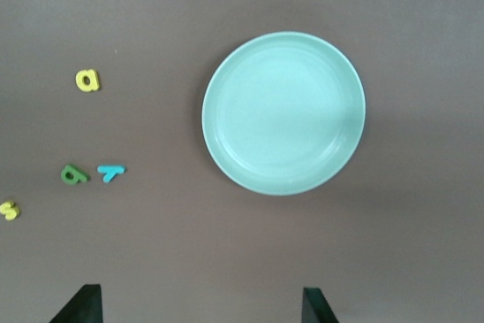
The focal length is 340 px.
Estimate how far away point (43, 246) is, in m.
0.502
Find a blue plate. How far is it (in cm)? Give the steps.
Position in the image: (283, 112)
Opposite edges: (202, 113), (364, 113)
Size in pixels = 364 - 202 = 162 px
True size: about 19.6 cm
Distance = focal length * true size / size in pixels = 340 * 19.6 / 162 = 41.1 cm
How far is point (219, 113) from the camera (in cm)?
42.9
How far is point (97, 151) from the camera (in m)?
0.452
